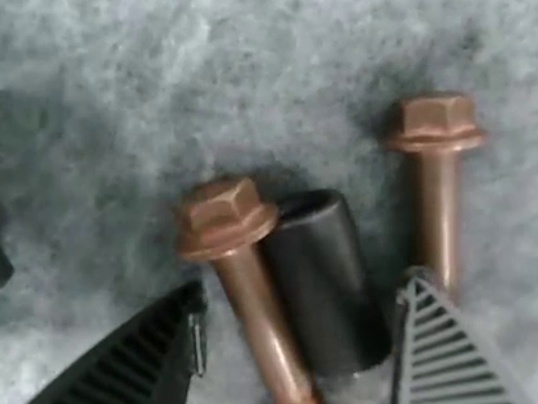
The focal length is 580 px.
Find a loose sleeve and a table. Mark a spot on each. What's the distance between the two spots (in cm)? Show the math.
Loose sleeve: at (330, 279), depth: about 11.4 cm
Table: at (207, 7), depth: about 11.0 cm
Offset in the image plane: about 5.7 cm
Depth offset = 11.4 - 11.0 = 0.4 cm
Total distance = sqrt(offset in the image plane^2 + depth offset^2) = sqrt(5.7^2 + 0.4^2) = 5.7 cm
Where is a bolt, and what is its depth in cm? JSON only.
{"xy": [259, 318], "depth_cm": 11.7}
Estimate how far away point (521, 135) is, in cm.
12.4
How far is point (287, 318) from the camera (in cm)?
12.0
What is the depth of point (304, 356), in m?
0.123
